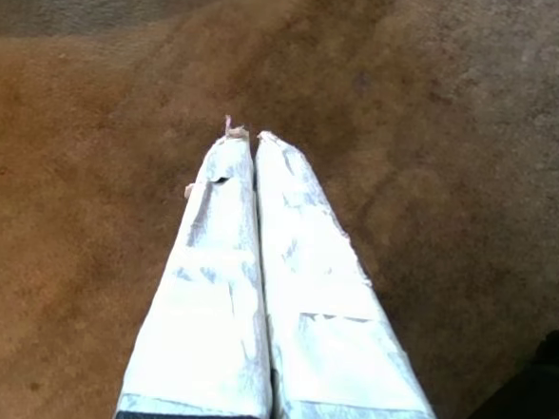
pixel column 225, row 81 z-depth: 59.0 cm.
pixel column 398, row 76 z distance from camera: 61.1 cm.
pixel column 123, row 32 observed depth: 57.8 cm.
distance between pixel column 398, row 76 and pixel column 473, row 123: 8.5 cm.
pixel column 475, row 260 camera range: 61.5 cm.
